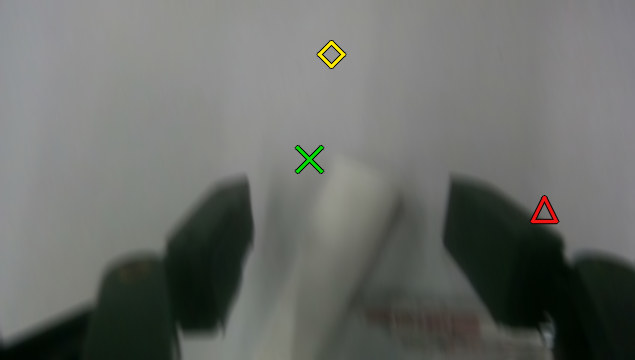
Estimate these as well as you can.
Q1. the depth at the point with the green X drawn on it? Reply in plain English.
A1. The point with the green X drawn on it lies at roughly 12.5 cm from the camera.

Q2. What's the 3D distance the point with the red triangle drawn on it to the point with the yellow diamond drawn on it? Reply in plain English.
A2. The Euclidean distance from the point with the red triangle drawn on it to the point with the yellow diamond drawn on it measures 9.7 cm.

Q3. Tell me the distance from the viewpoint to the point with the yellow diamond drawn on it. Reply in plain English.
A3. In camera coordinates, the point with the yellow diamond drawn on it has a depth of 12.7 cm.

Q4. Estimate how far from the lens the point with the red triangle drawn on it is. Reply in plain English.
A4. The depth of the point with the red triangle drawn on it is 11.6 cm.

